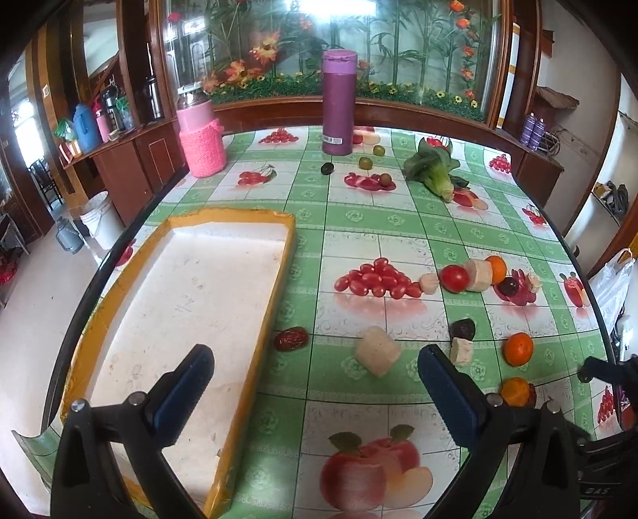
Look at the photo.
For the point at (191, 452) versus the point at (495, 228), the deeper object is the point at (495, 228).
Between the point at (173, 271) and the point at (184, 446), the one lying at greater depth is the point at (173, 271).
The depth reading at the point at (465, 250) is 28.5 centimeters.
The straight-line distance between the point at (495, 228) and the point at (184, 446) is 49.1 centimeters.
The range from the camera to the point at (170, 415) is 6.3 centimeters.
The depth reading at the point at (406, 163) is 38.3 centimeters.
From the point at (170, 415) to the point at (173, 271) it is 23.7 centimeters.
